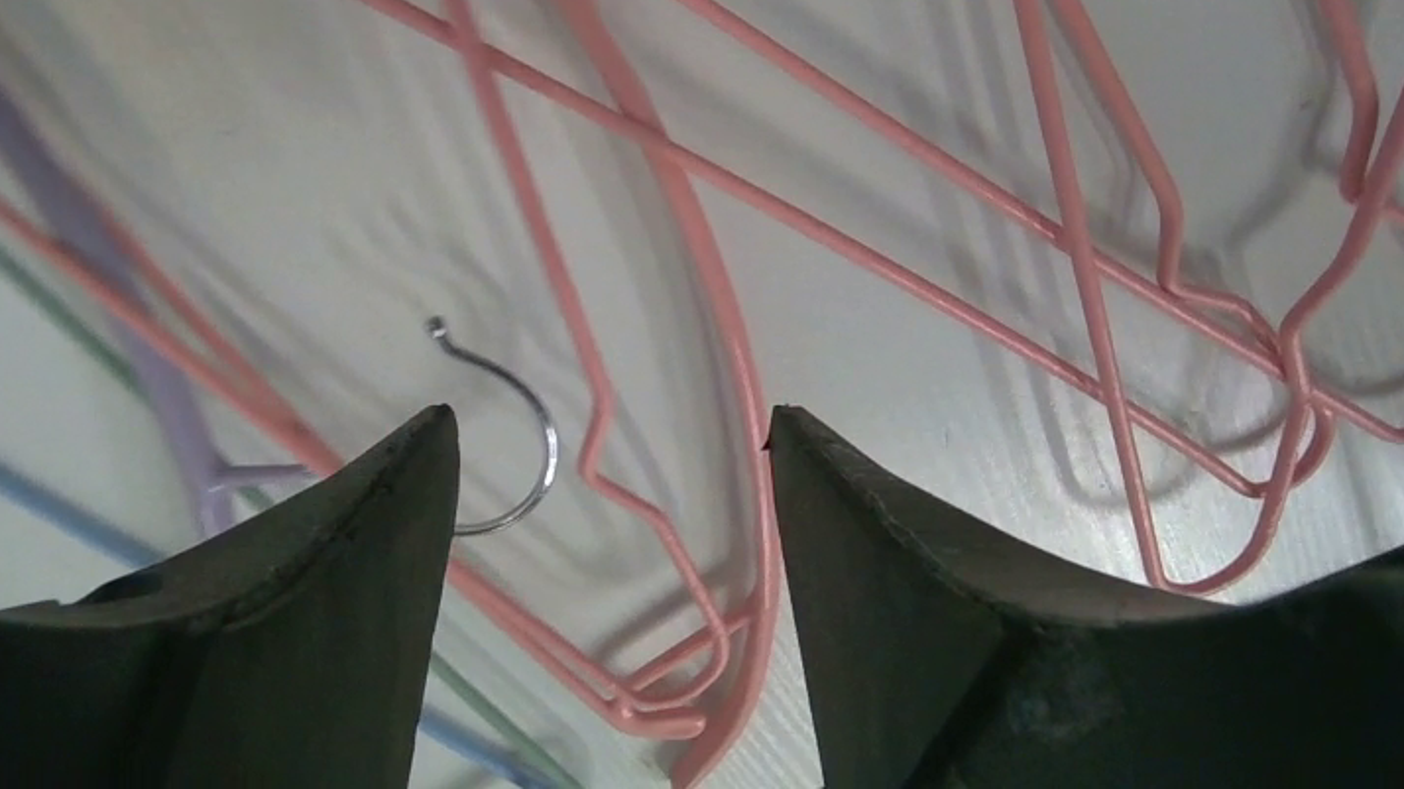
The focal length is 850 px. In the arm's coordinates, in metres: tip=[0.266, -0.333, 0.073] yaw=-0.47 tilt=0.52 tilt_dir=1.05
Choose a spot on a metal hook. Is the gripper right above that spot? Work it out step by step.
Metal hook: at (468, 357)
Where the gripper would land: (608, 308)
Gap right in the picture ~ -0.035 m
Gap up in the picture ~ -0.013 m
Picture right, in the arm's axes = (cos(yaw), sin(yaw)) = (cos(-0.47), sin(-0.47)) = (0.892, -0.453)
Picture up, in the arm's axes = (-sin(yaw), cos(yaw)) = (0.453, 0.892)
Move = gap right * picture right + gap up * picture up = -0.035 * (0.892, -0.453) + (-0.013) * (0.453, 0.892) = (-0.037, 0.004) m
Goal = tip + move = (0.266, -0.333) + (-0.037, 0.004) = (0.229, -0.329) m
Length of the move = sqrt((-0.037)**2 + 0.004**2) = 0.037 m
Lined up (within 0.02 m)? 0.037 >= 0.02, so no
